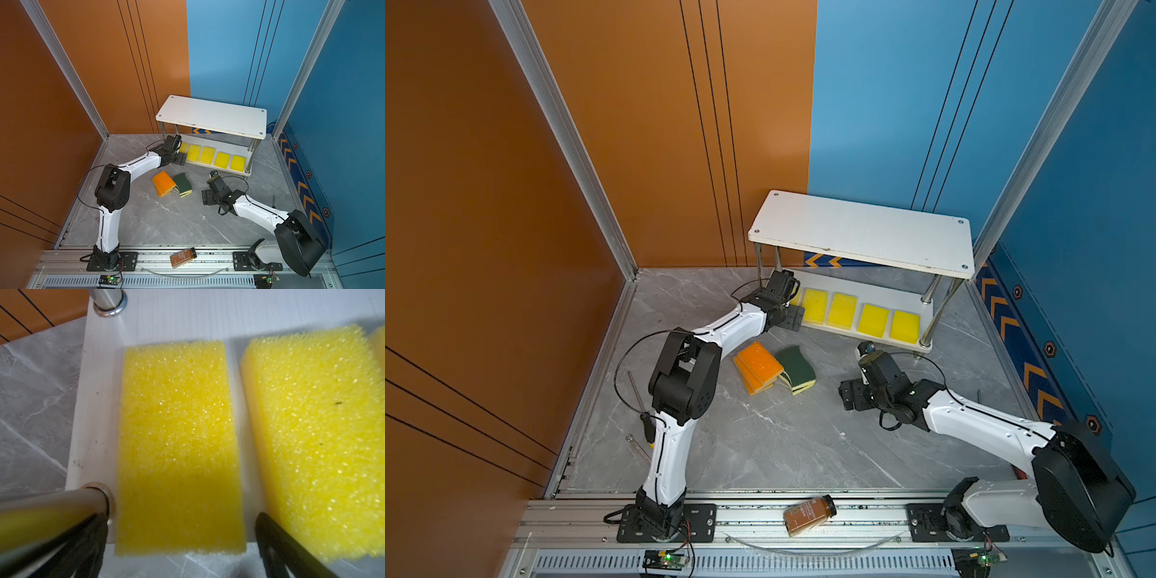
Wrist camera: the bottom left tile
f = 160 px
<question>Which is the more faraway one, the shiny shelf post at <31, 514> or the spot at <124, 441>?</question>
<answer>the spot at <124, 441></answer>
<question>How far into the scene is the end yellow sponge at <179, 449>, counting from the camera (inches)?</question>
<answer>3.5 inches</answer>
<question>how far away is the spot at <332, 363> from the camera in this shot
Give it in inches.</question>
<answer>3.8 inches</answer>
